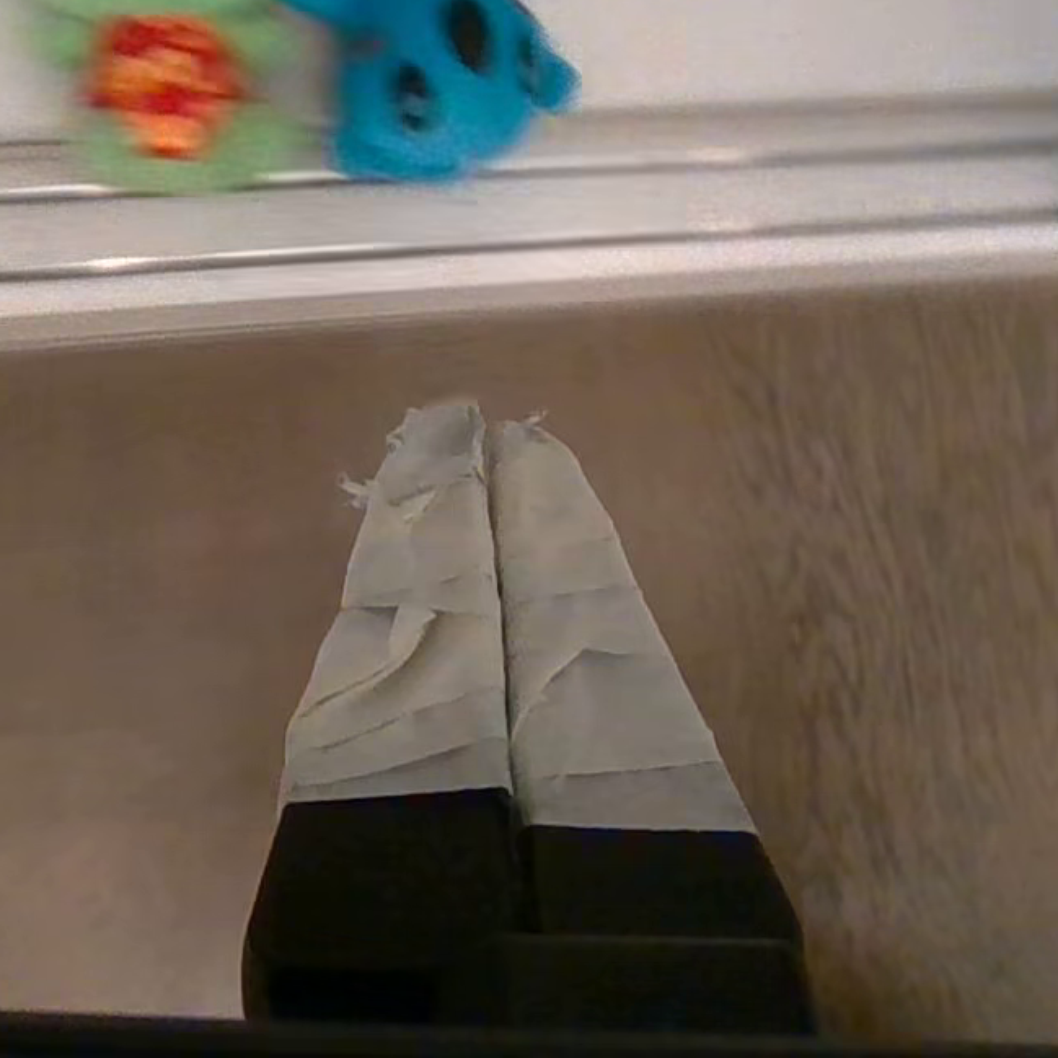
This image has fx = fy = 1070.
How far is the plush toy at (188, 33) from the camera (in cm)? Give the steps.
Real size ≈ 11.5 cm
Opposite edges: (37, 42), (283, 29)
Apparent size = √((283 - 37)² + (42 - 29)²) = 246 px
Distance = focal length · real size / apparent size = 1070 · 11.5 / 246 = 50.0 cm
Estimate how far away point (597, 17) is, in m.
0.580
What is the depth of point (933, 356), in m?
0.692
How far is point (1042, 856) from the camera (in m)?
0.702
